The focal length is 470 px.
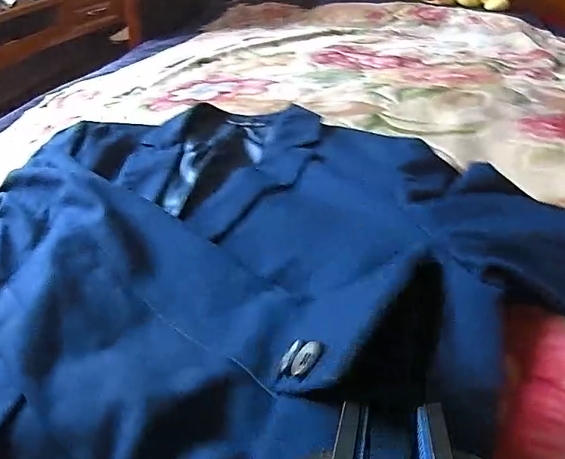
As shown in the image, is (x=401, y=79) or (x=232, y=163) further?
(x=401, y=79)

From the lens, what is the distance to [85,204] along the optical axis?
1.099 feet

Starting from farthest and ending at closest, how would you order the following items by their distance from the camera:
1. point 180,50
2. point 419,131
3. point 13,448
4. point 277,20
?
point 277,20 → point 180,50 → point 419,131 → point 13,448

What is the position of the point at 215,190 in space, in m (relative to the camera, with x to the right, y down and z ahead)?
(-0.055, -0.032, 0.383)

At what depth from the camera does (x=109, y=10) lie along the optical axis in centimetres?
162.6

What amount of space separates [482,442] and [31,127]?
791 millimetres

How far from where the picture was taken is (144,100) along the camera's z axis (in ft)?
2.29

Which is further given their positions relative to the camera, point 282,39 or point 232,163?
point 282,39

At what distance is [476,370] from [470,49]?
1031 mm

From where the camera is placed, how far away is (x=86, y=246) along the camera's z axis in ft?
0.96

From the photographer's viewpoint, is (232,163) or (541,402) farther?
(232,163)

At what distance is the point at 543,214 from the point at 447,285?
0.256 ft

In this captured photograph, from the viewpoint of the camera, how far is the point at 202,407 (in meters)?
0.18

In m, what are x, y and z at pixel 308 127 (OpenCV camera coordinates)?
(0.022, -0.100, 0.452)

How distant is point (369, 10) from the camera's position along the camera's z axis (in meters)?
1.34

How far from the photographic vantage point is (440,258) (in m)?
0.25

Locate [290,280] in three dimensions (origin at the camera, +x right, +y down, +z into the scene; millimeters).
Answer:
(5, 30, 275)

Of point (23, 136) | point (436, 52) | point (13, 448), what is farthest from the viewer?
point (436, 52)

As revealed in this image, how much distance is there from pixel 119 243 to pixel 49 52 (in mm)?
1582

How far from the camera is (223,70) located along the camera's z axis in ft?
2.71

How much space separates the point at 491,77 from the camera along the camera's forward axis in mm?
716

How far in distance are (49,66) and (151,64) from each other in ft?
2.69

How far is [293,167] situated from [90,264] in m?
0.19
